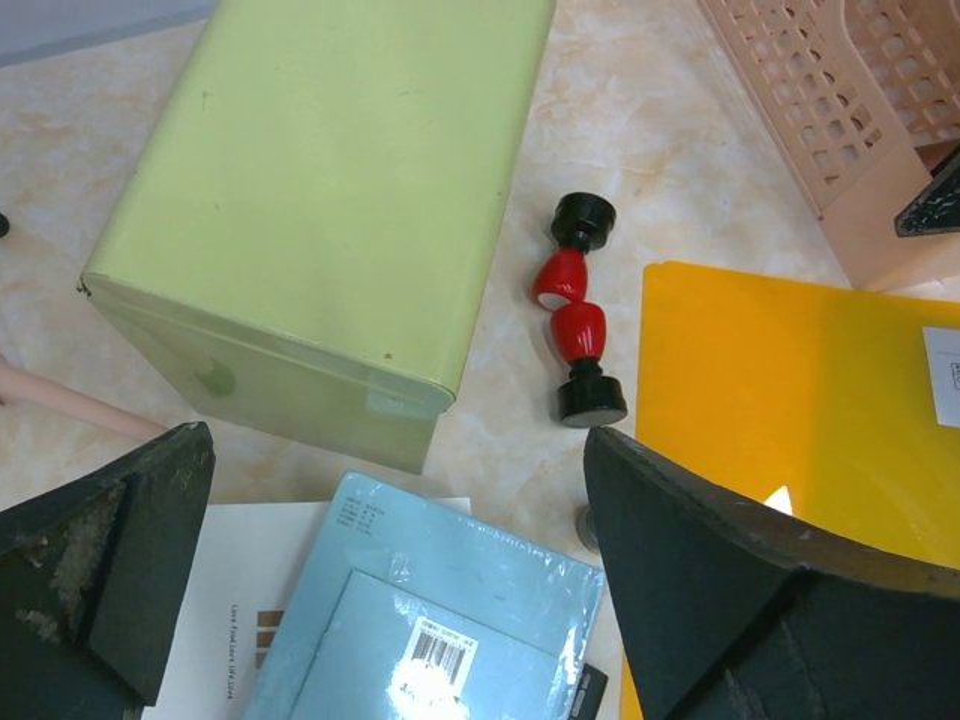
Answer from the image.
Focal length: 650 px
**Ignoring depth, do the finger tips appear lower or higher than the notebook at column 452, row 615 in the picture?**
higher

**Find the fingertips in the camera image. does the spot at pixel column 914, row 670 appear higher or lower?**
lower

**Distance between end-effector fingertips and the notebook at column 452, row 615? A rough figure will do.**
about 0.21 m

